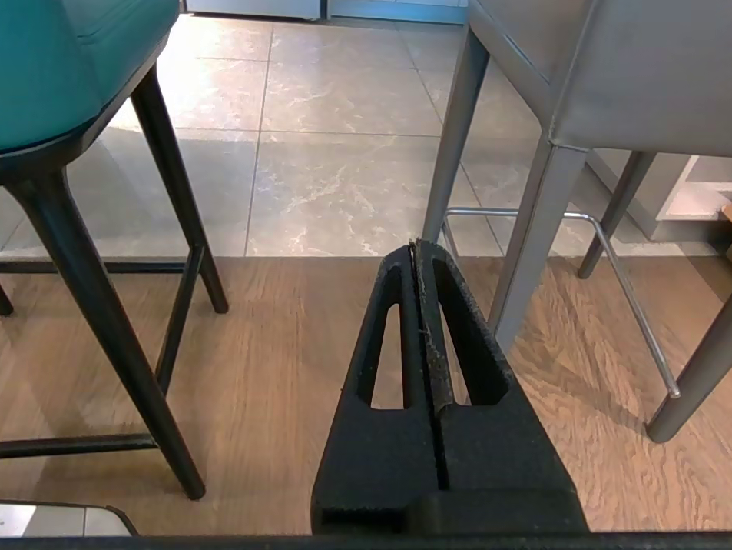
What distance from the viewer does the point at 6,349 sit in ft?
2.855

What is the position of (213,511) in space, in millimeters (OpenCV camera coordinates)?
(-217, 338, 707)

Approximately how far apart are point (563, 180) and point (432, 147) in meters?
1.087

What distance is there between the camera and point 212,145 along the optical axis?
1.425 metres

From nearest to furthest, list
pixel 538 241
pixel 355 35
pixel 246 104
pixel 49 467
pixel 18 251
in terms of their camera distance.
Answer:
pixel 538 241 < pixel 49 467 < pixel 18 251 < pixel 246 104 < pixel 355 35

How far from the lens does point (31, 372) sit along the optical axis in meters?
0.844

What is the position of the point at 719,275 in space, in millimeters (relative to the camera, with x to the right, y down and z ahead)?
(857, 0, 1181)

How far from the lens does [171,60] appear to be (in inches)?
72.58

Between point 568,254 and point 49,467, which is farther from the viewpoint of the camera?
point 568,254

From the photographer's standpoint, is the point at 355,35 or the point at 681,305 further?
the point at 355,35

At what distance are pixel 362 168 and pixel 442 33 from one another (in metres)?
1.294

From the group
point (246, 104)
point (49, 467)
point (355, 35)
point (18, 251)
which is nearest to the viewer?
point (49, 467)

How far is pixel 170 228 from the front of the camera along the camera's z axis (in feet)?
3.735

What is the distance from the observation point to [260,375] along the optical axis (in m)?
0.878

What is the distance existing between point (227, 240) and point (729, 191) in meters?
1.255

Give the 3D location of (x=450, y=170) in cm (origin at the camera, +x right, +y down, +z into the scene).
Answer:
(15.6, -19.2, 91.7)

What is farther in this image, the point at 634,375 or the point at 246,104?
the point at 246,104

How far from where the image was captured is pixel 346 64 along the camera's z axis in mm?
1961

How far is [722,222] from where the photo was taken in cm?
123.3

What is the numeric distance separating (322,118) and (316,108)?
79 millimetres

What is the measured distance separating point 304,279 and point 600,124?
0.716 m

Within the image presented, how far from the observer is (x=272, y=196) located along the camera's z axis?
4.160ft

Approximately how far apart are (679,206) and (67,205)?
1.266m
